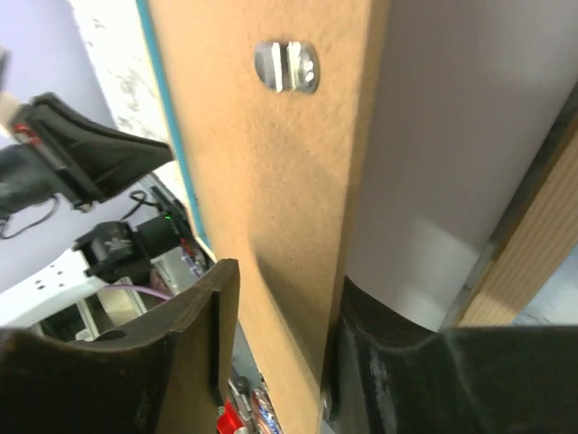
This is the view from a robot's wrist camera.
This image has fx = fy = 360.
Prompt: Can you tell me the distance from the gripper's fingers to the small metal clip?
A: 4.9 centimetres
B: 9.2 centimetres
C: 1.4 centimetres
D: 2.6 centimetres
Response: B: 9.2 centimetres

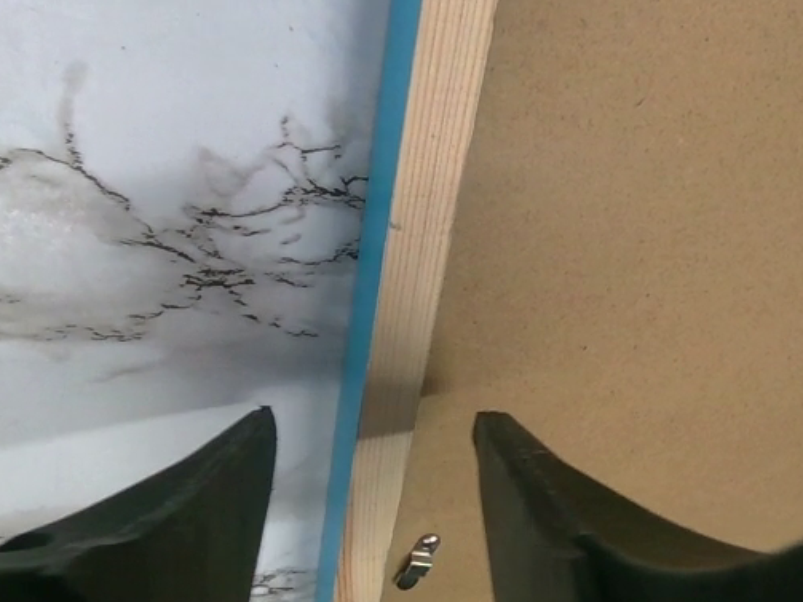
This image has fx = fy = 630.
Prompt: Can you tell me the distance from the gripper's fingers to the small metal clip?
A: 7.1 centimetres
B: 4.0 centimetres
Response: A: 7.1 centimetres

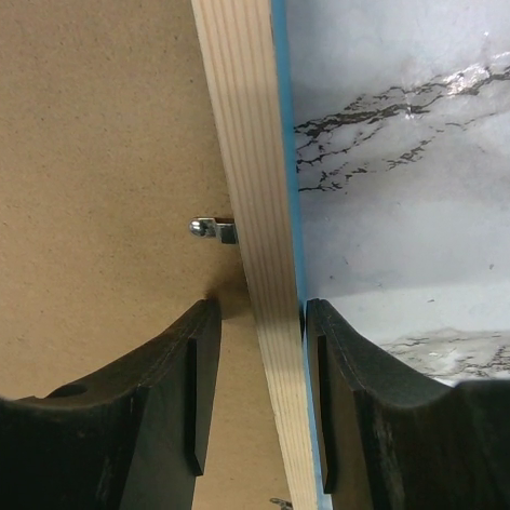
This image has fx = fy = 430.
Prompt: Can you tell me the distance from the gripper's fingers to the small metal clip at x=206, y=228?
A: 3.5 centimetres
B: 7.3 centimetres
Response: A: 3.5 centimetres

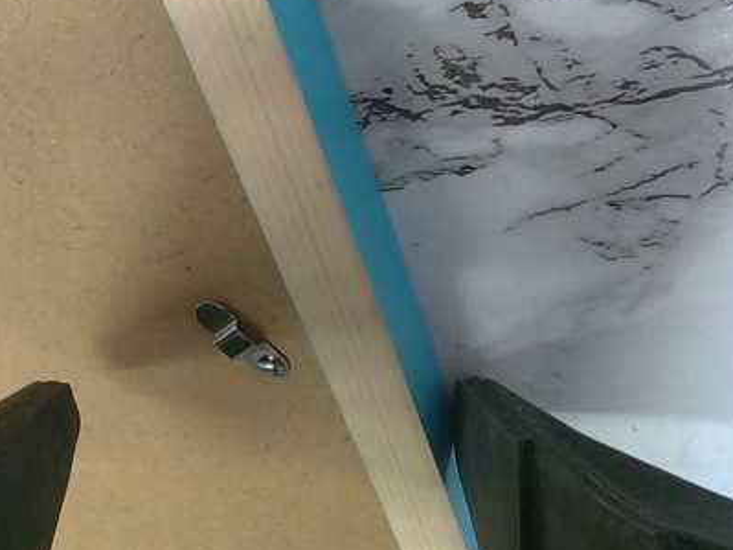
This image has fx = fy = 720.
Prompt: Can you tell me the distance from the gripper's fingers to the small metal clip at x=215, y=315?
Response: 1.9 centimetres.

